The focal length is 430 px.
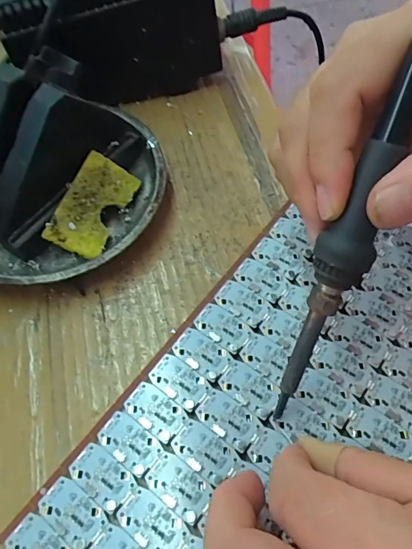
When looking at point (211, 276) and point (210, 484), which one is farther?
point (211, 276)

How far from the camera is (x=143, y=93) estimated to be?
1.079ft

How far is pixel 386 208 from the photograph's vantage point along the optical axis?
14.6 cm

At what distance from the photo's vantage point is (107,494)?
18.8 cm

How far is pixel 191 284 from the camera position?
0.812ft

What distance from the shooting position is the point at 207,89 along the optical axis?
337 mm

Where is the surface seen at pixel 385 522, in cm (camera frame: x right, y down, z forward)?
(4.9, 6.8, 11.7)

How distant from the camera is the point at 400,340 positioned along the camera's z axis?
0.219 m

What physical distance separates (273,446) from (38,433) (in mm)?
113

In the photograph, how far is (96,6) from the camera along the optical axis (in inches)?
10.57

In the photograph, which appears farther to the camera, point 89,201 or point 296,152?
point 89,201

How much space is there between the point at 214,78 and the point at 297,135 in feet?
0.657

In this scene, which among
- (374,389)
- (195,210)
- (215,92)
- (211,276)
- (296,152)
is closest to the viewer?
(296,152)

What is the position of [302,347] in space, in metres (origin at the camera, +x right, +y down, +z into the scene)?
(0.041, 0.031, 0.184)

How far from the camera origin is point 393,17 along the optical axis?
0.529 ft

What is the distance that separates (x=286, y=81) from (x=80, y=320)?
1.814 metres

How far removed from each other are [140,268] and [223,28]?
0.635 feet

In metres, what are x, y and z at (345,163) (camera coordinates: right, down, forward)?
(0.050, -0.040, 0.154)

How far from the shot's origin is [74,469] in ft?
0.637

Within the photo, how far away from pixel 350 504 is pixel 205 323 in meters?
0.119

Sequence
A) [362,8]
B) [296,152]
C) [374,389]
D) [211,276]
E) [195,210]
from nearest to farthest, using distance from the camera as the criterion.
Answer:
[296,152] < [374,389] < [211,276] < [195,210] < [362,8]

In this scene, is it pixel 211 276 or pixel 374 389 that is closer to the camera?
pixel 374 389

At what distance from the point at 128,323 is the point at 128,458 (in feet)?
0.232
